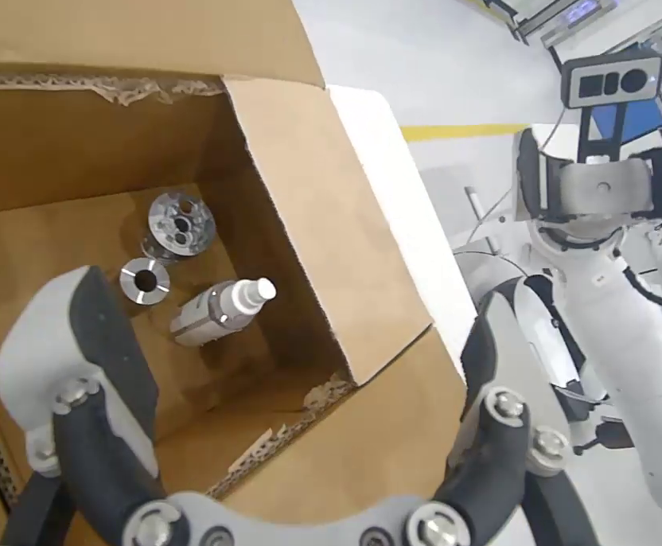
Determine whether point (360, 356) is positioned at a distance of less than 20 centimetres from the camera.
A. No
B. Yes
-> A
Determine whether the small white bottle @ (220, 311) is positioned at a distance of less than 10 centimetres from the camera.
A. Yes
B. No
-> B
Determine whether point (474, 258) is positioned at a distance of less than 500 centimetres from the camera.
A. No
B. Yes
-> B
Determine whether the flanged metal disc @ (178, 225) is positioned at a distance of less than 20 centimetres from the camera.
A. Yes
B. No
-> B
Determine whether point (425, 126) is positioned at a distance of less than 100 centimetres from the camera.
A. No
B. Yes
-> A
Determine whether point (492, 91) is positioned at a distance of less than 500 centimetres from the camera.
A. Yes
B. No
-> A
